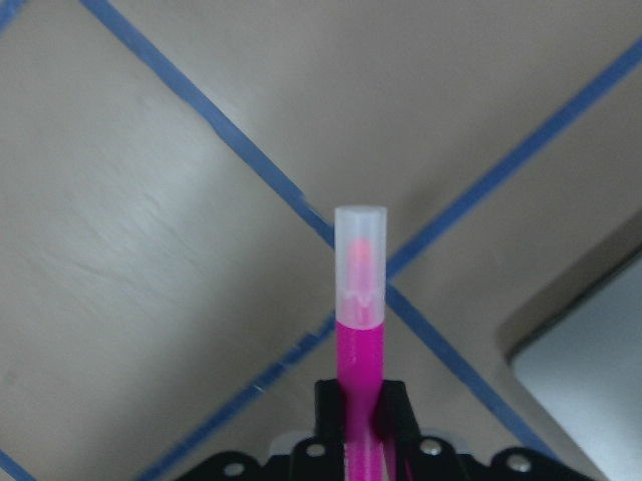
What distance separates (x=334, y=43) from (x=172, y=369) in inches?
7.78

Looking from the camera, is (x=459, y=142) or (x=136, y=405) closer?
(x=459, y=142)

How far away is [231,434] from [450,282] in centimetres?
15.5

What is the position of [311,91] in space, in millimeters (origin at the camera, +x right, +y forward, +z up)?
(-6, 235, 76)

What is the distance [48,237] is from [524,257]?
257mm

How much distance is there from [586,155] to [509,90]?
0.05 metres

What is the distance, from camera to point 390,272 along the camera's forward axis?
25.1 cm

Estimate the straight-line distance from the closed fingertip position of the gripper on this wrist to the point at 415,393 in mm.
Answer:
116

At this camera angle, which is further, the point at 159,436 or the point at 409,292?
the point at 159,436

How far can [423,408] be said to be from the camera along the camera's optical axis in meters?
0.27

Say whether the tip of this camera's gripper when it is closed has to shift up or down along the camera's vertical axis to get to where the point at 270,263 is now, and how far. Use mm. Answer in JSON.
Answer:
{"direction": "up", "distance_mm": 46}

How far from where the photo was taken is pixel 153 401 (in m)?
0.27

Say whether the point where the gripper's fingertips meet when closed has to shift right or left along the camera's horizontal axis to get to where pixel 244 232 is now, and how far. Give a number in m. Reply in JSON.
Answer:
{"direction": "left", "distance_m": 0.055}

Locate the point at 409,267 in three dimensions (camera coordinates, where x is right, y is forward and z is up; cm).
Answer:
(4.6, 25.1, -1.3)

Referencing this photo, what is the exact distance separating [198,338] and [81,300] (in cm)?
6.8

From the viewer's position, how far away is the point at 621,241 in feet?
0.80

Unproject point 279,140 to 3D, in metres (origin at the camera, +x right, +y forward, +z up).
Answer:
(-0.023, 0.240, 0.053)

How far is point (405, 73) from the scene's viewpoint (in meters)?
0.23

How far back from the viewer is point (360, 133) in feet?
0.78

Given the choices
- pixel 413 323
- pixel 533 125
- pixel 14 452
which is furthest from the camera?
pixel 14 452

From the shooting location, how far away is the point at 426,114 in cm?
23.6

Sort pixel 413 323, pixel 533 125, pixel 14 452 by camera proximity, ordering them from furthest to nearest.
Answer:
pixel 14 452, pixel 413 323, pixel 533 125

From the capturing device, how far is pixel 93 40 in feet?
0.76

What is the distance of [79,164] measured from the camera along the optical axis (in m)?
0.24

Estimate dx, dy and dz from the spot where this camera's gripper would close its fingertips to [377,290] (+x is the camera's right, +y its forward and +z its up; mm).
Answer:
(5, -13, 42)

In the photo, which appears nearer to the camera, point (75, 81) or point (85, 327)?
point (75, 81)

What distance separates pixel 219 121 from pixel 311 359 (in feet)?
0.45
